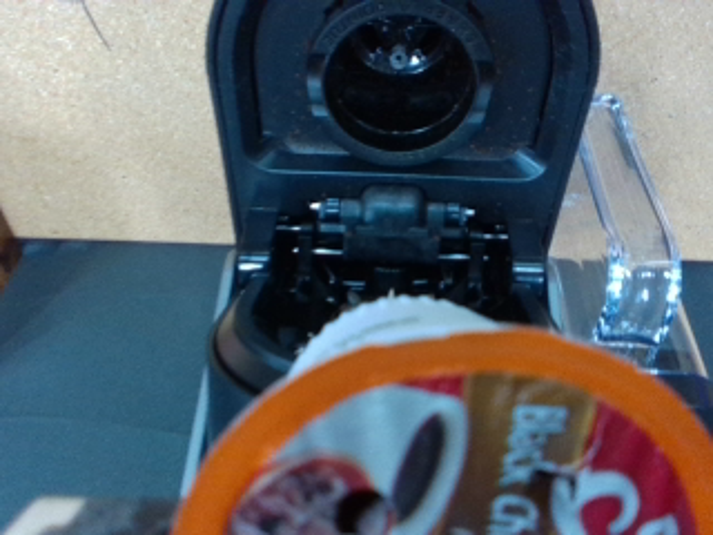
What distance separates the surface at (199, 380) from the camera? Give it in millimetres. Roughly is fine. Answer in JSON. -> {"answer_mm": 535}
what's the gap in depth from the surface at (264, 284) to the surface at (130, 402)
Give it in millimetres. Roughly is fine. Answer in JSON. -> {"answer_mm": 296}
what depth is the surface at (148, 360) at
Give it in millimetres. Roughly is fine. Answer in JSON. -> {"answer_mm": 549}
Work out how far the surface at (286, 313) is from the camera's viewpoint. Give it in millimetres. Roughly is fine. Answer in JSON. -> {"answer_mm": 246}
Which one's further back, the surface at (59, 397) or the surface at (562, 92)? Answer in JSON. -> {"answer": "surface at (59, 397)"}
